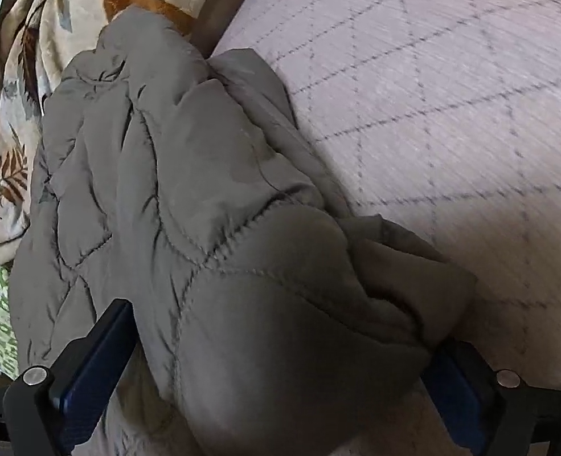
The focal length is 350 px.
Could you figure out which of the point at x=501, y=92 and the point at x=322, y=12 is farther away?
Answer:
the point at x=322, y=12
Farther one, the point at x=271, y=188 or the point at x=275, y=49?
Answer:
the point at x=275, y=49
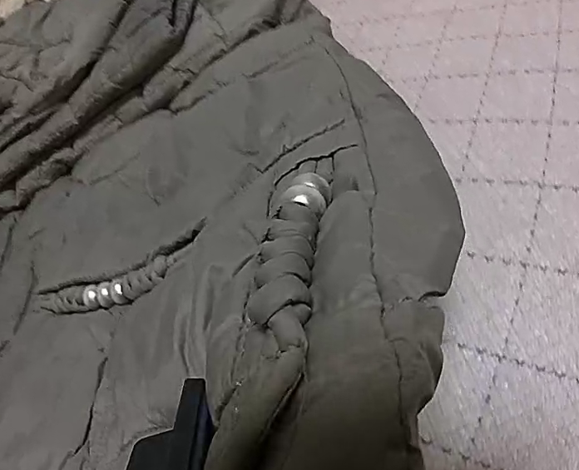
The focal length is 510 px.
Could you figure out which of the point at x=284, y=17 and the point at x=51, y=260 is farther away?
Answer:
the point at x=284, y=17
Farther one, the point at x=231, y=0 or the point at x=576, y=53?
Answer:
the point at x=231, y=0
